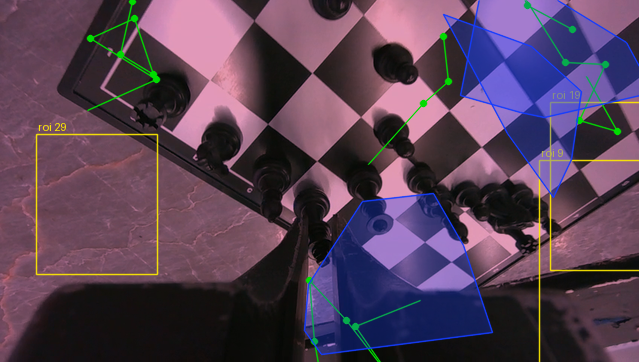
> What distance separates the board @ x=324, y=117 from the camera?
0.156 meters.
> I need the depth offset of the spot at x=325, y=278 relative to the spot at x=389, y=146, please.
0.084 meters.
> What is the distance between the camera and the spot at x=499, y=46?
0.147 meters.
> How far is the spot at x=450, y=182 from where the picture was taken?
0.186 meters.
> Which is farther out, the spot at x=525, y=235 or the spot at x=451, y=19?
The spot at x=525, y=235.
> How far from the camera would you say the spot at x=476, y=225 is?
0.209 meters.
